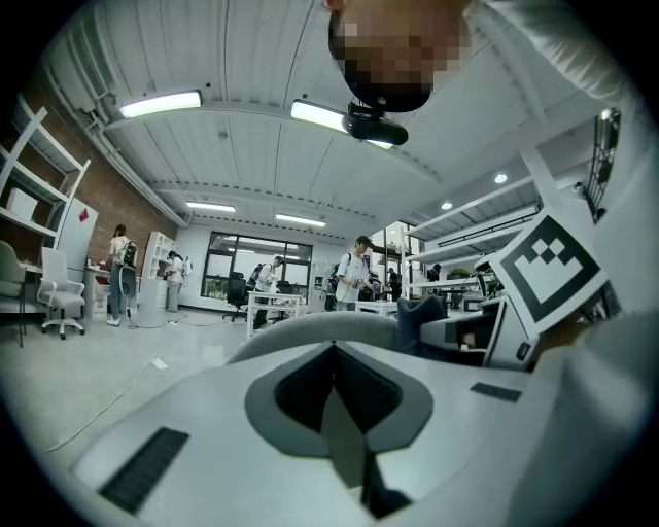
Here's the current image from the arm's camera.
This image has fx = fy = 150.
### Compute the depth of the point at [377, 194] in camera coordinates. Use metres. Number only.
3.02

### Say whether the point at [230, 161] sits closer to the lens than the point at [251, 197] does. Return a boolean.
True

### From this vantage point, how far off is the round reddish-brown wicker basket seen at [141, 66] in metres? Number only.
Not found

### Give me the depth of the cloth seen at [418, 319]. Use metres. Number only.
0.17

